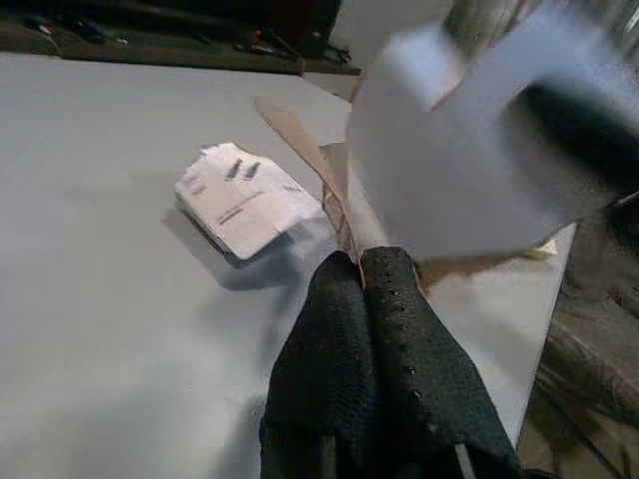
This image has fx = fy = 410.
Tell me whether the surface at (x=532, y=364) is closer to the camera than the surface at (x=213, y=454). Write 1 for yes and 0 for no. 0
Out of the surface at (x=536, y=294) and the surface at (x=173, y=461), which one is the farther away? the surface at (x=536, y=294)
what is distance of the surface at (x=504, y=385) to the camera 12.5 inches
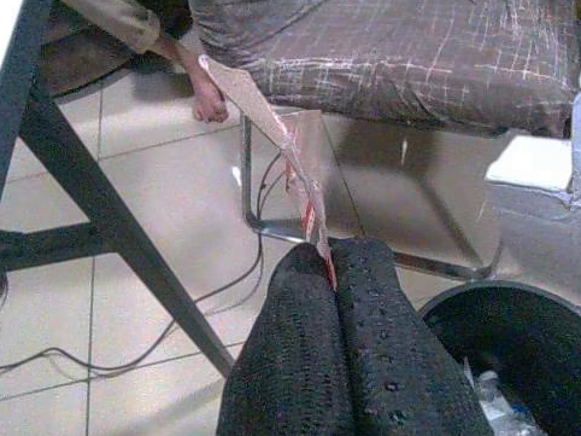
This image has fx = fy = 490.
Tell me whether the surface at (x=254, y=265) is closer to the camera than the surface at (x=4, y=134). Write 1 for yes and 0 for no. 0
Out of the surface at (x=469, y=271) and the surface at (x=58, y=176), which one is the farther away? the surface at (x=469, y=271)
what is distance of the surface at (x=305, y=71) to the camera 24.3 inches
